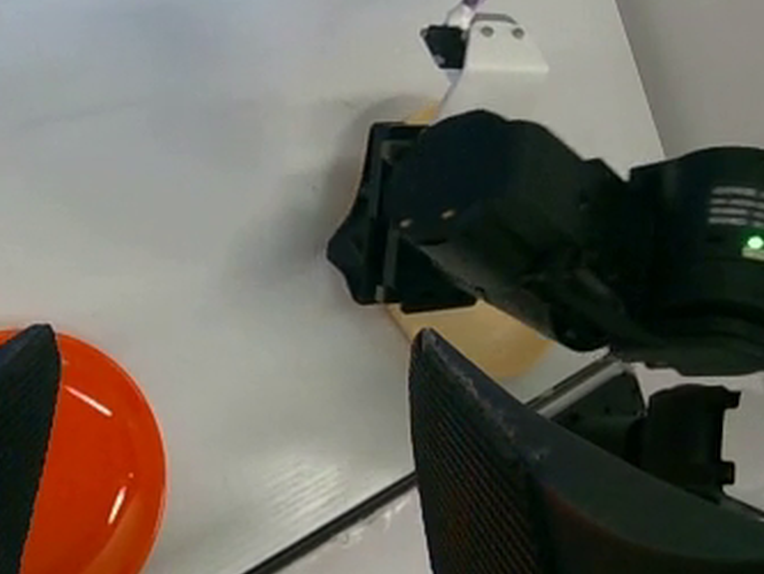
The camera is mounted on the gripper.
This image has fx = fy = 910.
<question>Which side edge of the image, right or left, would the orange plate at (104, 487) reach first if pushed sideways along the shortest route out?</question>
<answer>left</answer>
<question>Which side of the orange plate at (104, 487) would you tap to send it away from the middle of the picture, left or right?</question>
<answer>right</answer>
